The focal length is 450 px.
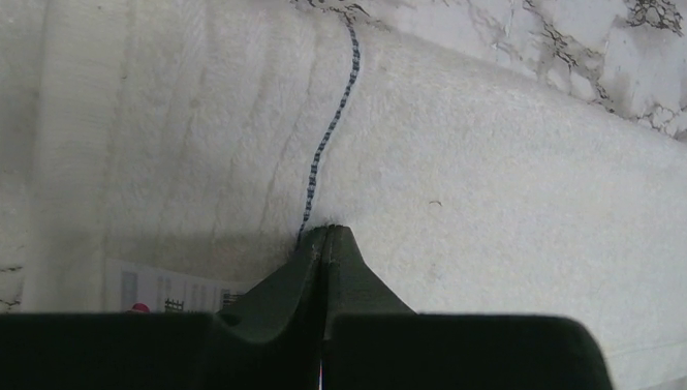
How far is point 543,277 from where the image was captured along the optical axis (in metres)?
0.225

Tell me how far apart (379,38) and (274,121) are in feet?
0.151

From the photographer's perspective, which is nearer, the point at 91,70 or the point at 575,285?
the point at 91,70

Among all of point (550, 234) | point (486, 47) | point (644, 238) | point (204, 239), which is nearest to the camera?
point (204, 239)

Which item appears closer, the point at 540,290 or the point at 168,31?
the point at 168,31

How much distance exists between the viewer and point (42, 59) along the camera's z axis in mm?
103

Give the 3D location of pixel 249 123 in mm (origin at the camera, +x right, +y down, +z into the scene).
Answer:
(-27, -21, 130)

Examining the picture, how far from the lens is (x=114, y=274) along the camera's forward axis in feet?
0.399

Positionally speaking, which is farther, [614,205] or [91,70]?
[614,205]

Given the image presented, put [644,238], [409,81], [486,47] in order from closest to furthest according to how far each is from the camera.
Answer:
1. [409,81]
2. [486,47]
3. [644,238]

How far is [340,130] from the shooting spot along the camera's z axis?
0.146m

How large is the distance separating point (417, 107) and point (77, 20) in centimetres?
10.5

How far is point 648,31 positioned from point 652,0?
0.052ft

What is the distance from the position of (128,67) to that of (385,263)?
4.21 inches

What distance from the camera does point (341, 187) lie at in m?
0.152

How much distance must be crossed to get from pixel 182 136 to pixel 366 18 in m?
0.070

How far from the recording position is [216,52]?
121 mm

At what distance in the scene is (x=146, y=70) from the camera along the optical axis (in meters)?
0.114

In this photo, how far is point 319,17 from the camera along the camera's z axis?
0.440ft

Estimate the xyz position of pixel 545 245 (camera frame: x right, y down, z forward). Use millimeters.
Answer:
(100, 25, 219)

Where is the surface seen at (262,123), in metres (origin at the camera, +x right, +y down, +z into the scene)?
(-0.024, -0.021, 0.132)

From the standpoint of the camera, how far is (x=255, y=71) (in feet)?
0.415

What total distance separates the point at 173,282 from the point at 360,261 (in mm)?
58
